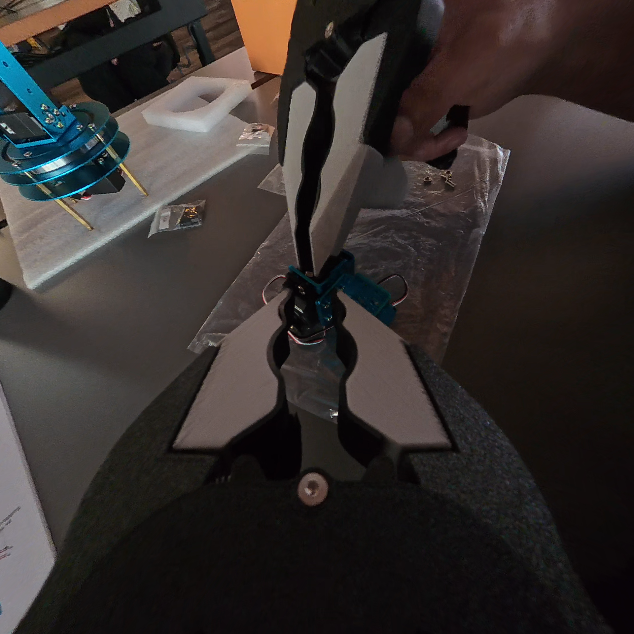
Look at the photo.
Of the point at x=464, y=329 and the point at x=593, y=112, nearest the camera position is the point at x=464, y=329.
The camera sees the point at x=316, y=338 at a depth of 19.3 centimetres.
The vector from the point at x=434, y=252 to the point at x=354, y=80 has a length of 13.7 centimetres.
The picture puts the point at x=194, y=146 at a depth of 34.8 centimetres.
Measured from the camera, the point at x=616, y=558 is 12.1 centimetres away.
